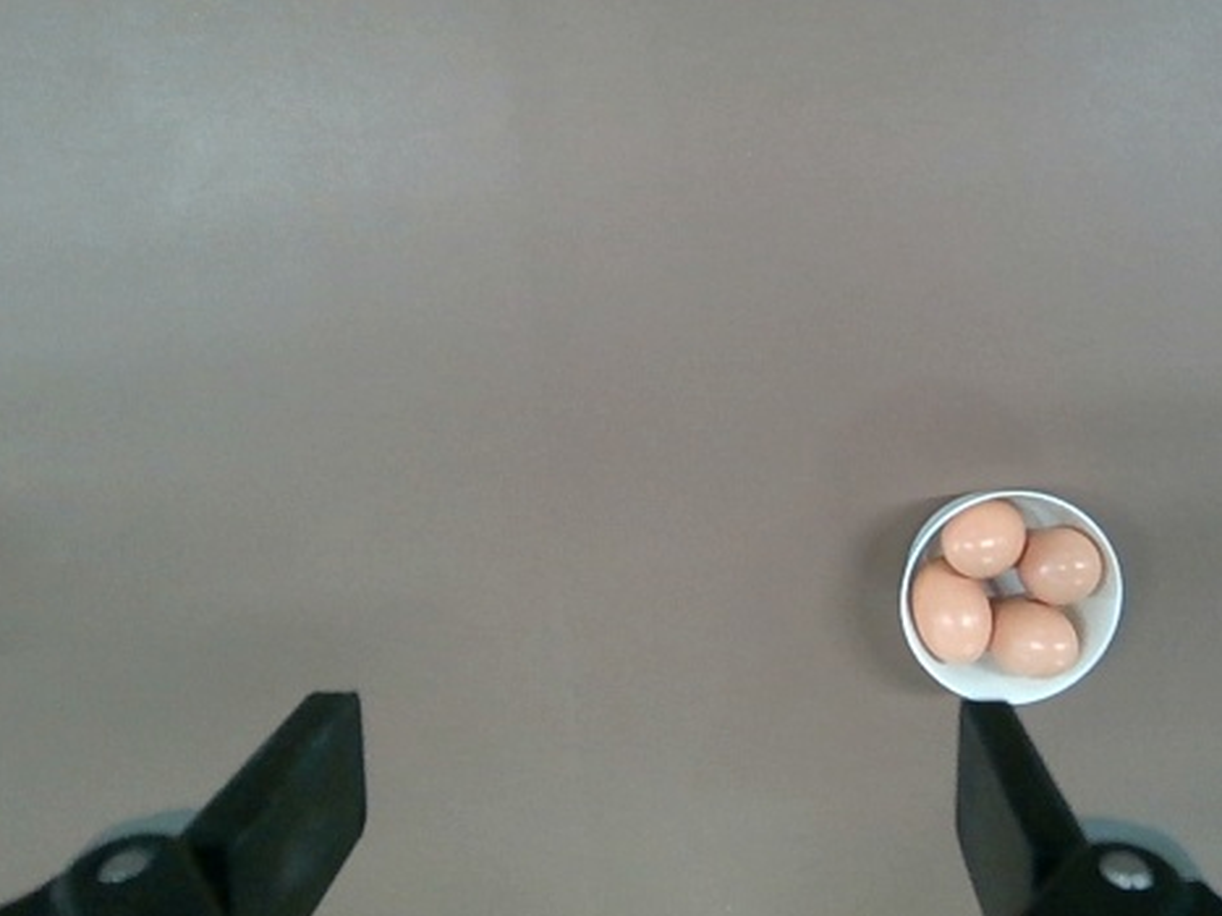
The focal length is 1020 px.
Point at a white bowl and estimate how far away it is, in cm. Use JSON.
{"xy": [982, 681], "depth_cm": 54.3}
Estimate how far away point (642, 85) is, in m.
0.539
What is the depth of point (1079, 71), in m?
0.541
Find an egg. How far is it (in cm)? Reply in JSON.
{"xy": [948, 603], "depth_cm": 53.3}
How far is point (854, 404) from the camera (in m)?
0.561
